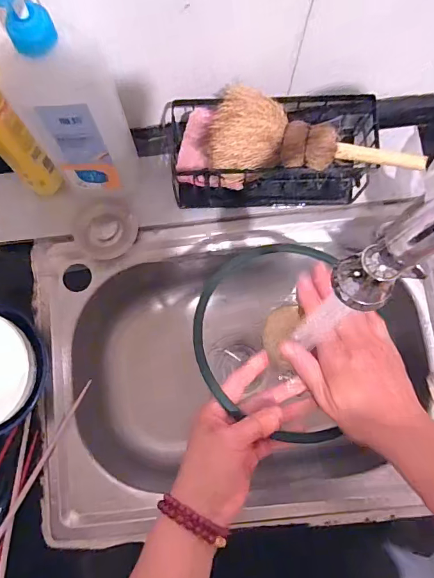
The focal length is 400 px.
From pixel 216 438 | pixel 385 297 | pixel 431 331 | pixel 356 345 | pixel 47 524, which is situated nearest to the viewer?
pixel 385 297

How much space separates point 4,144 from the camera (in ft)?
1.490

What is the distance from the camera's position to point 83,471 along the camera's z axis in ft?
1.644

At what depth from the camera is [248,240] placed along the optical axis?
0.572 meters

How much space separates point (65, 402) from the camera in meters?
0.519

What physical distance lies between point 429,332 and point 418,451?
0.826ft

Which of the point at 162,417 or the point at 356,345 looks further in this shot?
the point at 162,417

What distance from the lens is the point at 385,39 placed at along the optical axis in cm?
57.5

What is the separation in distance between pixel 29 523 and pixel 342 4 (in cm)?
77.8

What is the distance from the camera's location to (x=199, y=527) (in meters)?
0.313

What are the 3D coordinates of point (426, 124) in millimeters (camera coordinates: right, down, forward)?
(288, -226, 597)

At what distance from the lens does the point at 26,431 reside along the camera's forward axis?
510 millimetres

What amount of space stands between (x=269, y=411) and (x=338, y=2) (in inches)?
20.55

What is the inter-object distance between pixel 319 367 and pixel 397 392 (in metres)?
0.067

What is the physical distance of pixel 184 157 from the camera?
51.7cm

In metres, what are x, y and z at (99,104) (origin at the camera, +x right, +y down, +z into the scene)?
(-0.119, -0.184, 0.411)

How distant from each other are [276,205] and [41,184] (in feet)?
1.054

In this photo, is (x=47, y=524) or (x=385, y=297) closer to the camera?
(x=385, y=297)

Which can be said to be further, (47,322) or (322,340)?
(47,322)

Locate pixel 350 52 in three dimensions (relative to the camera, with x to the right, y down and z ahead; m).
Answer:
(0.181, -0.322, 0.588)

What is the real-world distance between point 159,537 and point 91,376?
0.356 meters

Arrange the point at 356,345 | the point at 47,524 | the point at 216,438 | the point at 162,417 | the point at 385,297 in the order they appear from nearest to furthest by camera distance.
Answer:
the point at 385,297 < the point at 216,438 < the point at 356,345 < the point at 47,524 < the point at 162,417

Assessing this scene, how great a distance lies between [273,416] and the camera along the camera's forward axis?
1.217 ft
